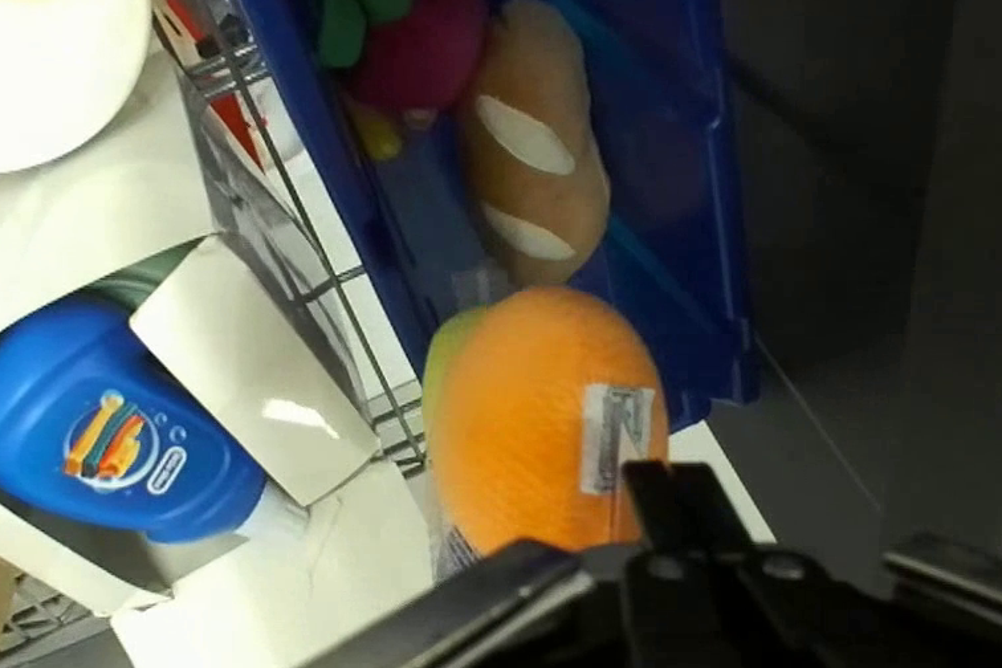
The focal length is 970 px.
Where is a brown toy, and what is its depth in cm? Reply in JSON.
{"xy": [528, 142], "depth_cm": 39.2}
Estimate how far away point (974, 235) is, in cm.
21.1
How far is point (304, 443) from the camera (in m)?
0.343
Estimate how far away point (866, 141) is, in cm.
25.5
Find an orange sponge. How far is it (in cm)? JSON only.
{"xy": [545, 471], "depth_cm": 18.5}
